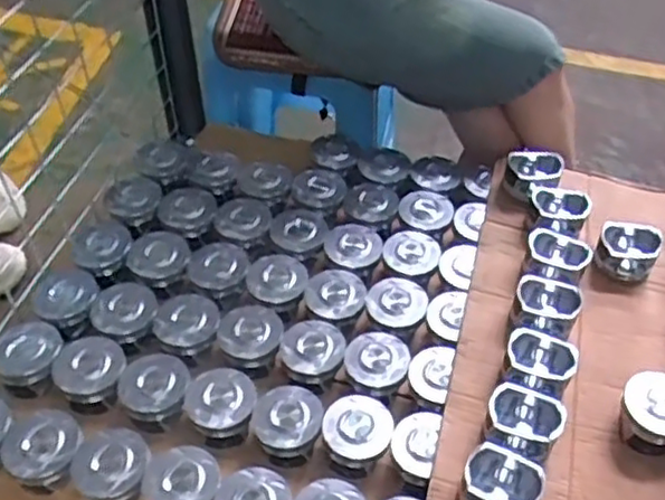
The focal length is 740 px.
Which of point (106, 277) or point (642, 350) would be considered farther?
point (106, 277)

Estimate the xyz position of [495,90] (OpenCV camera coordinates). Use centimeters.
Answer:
(22.6, -22.1, 102.3)

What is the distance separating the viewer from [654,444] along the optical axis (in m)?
0.738

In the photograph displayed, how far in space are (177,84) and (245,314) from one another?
1.314ft

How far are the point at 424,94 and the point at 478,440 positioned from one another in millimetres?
558

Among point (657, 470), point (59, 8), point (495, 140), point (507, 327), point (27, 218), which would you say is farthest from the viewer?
point (59, 8)

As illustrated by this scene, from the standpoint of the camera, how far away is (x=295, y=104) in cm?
142.4

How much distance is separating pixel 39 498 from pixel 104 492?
82 mm

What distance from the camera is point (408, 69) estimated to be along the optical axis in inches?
41.65

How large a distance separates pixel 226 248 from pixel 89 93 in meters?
0.808

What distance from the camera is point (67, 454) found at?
0.767m

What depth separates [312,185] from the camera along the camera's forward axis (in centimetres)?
101.6

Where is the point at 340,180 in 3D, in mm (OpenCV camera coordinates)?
(12, -94, 1026)

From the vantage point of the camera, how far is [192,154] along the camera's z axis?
3.422 feet

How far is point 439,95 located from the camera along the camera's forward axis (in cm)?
109.8

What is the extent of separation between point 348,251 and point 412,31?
0.979 ft

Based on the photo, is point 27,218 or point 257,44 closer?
point 257,44

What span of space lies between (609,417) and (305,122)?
2.825ft

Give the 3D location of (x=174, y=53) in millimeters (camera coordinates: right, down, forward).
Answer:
(-213, -268, 1057)

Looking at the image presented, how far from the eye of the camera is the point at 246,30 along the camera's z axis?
1170mm

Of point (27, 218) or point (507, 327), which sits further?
point (27, 218)

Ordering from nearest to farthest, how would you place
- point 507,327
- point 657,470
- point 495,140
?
1. point 657,470
2. point 507,327
3. point 495,140

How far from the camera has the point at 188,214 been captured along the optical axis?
0.977 metres
